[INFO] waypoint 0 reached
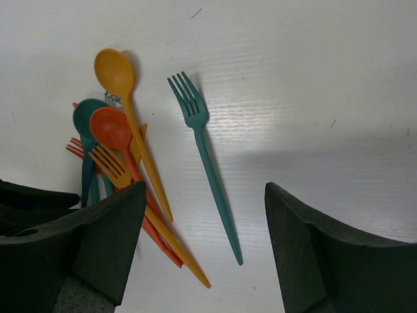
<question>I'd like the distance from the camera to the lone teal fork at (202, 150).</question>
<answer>approximately 22.3 centimetres</answer>
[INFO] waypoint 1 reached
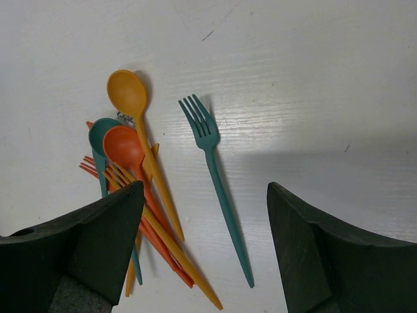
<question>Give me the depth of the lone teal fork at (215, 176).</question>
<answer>approximately 22.2 centimetres</answer>
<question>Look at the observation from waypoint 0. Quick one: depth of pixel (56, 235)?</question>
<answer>approximately 7.2 centimetres</answer>
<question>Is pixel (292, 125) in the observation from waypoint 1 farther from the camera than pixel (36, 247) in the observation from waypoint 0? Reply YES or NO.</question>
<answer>YES</answer>
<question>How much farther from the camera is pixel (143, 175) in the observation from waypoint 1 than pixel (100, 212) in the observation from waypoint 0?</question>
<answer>16.6 centimetres</answer>
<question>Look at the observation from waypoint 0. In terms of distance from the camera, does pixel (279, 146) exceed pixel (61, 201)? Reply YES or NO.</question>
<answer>NO</answer>
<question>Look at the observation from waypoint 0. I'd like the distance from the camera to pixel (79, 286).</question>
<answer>approximately 7.8 centimetres</answer>
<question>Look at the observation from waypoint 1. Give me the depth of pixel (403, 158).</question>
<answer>approximately 16.8 centimetres</answer>
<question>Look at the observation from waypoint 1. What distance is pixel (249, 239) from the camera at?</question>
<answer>approximately 22.4 centimetres</answer>
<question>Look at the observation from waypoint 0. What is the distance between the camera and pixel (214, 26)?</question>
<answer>approximately 20.9 centimetres</answer>
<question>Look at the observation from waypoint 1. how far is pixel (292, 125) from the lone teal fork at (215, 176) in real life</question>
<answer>approximately 7.7 centimetres</answer>
